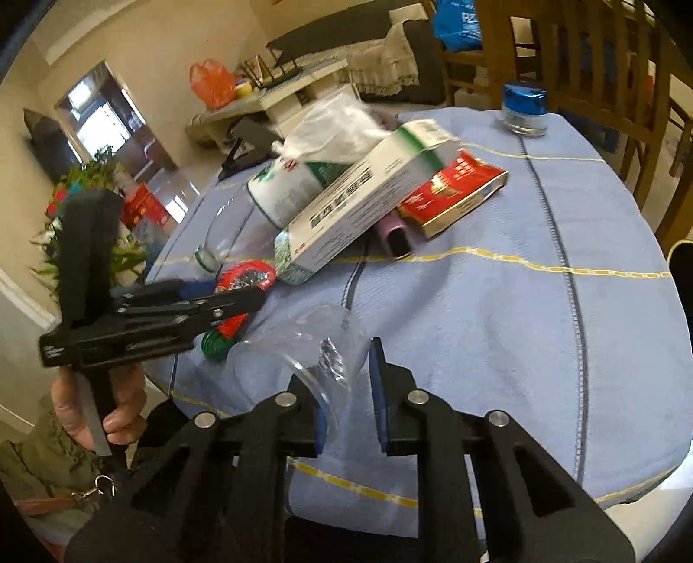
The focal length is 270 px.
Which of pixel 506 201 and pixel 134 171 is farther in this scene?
pixel 134 171

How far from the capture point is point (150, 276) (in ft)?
1.136

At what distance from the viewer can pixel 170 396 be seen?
20.0cm

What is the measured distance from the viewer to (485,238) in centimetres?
18.2

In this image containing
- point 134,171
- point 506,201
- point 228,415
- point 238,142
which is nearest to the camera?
point 228,415

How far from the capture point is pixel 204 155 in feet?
7.936

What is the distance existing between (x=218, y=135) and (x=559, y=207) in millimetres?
2334

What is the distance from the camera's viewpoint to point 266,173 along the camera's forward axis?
0.219m

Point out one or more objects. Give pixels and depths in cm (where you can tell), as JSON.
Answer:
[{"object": "red box", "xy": [455, 190], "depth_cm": 19.1}, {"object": "blue-capped jar", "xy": [524, 108], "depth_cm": 21.0}, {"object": "pink tube", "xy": [394, 234], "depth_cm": 18.7}, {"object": "clear plastic cup", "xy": [302, 351]}]

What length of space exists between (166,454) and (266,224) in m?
0.266

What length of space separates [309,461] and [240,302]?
0.375ft

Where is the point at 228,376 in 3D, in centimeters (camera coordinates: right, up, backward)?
(-9.8, -7.8, -19.0)

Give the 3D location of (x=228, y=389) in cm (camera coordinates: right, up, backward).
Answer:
(-9.6, -8.6, -18.3)

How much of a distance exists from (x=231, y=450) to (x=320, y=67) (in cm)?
154.8

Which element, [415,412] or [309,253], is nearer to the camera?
[415,412]

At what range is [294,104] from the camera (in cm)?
113.7

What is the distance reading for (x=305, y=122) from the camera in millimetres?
194

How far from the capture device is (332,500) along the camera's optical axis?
11.7 centimetres
